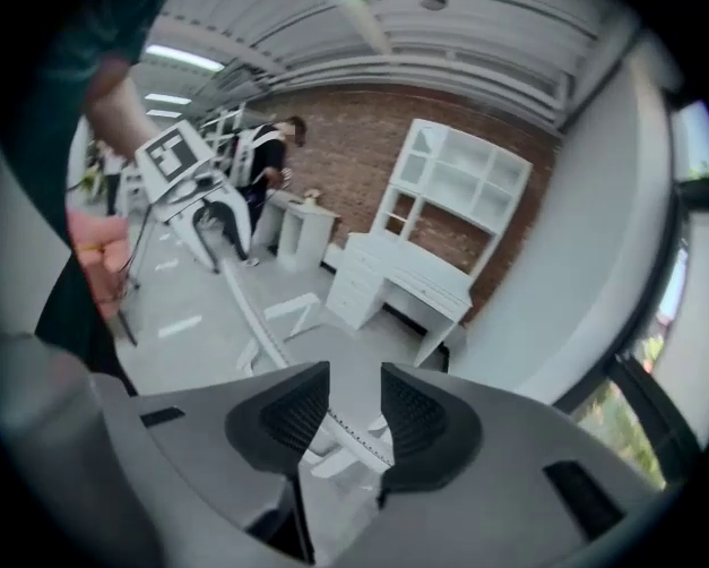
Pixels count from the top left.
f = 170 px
I want to know how far pixel 316,216 is from the camera.
A) 0.56 m
B) 0.32 m
C) 0.96 m
D) 1.65 m
=> D
What is the Euclidean distance between pixel 302,287 and pixel 428,312?
A) 0.77 m
B) 2.39 m
C) 4.21 m
D) 1.36 m
=> D
Which has the lower depth value, pixel 428,312 or pixel 313,255?
A) pixel 313,255
B) pixel 428,312
=> B
Tell me how far it is between pixel 457,158 and pixel 489,188.
A) 0.41 m
B) 0.28 m
C) 0.19 m
D) 0.60 m
=> A
What distance separates pixel 457,158 from the camera?
A) 0.54 m
B) 1.16 m
C) 2.52 m
=> B
Which is at a greater distance from the camera, pixel 302,287 or pixel 489,188?
A) pixel 302,287
B) pixel 489,188
=> A
Any idea how far pixel 316,216 is from pixel 221,333?
A) 0.64 m
B) 0.14 m
C) 0.30 m
D) 1.34 m
=> D
